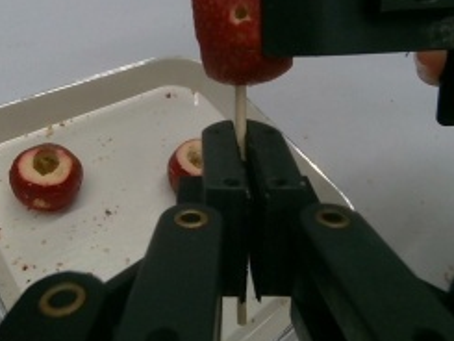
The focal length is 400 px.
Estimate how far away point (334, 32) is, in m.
0.075
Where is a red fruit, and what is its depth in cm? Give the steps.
Pixel: (45, 173)
Endpoints: (10, 176), (82, 176)
Size in pixels = 82 - 10 = 72 px
Real size ≈ 2.9 cm
Distance = focal length · real size / size in pixels = 400 · 2.9 / 72 = 16.1 cm
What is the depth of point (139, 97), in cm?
23.3
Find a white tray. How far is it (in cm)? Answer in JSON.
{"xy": [121, 117], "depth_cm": 21.9}
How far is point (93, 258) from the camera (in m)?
0.165
